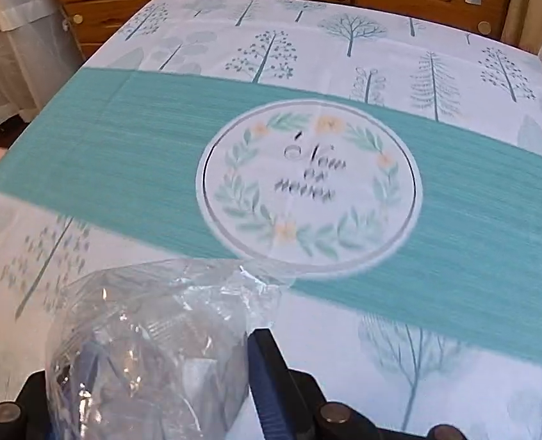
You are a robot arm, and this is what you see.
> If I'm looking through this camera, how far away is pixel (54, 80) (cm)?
115.6 cm.
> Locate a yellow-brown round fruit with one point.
Not visible.
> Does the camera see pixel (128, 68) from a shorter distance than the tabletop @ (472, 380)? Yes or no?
No.
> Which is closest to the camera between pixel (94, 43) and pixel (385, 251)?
Pixel (385, 251).
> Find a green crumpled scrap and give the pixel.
Not in frame.
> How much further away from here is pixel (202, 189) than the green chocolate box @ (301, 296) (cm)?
Not in view.
